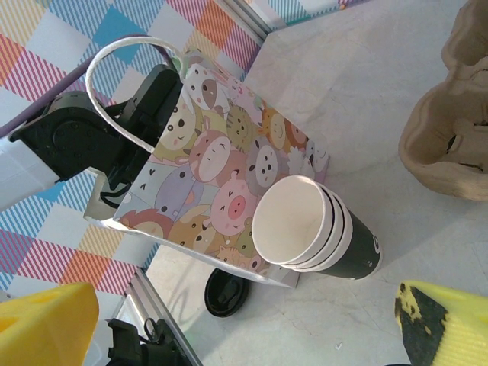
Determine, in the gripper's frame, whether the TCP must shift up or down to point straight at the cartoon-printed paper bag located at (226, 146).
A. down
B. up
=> A
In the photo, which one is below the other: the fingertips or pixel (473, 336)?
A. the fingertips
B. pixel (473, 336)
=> B
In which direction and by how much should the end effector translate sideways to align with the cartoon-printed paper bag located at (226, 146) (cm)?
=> Left: 1.9 cm
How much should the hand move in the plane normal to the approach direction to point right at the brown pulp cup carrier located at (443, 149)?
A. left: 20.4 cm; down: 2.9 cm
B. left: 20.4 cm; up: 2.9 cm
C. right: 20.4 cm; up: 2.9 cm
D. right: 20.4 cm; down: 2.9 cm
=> D
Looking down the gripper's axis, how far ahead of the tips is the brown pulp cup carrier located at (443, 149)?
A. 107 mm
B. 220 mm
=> B
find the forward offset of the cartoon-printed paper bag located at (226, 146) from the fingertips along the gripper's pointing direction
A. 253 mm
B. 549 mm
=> A
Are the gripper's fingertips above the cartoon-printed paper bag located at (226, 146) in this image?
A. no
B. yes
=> A
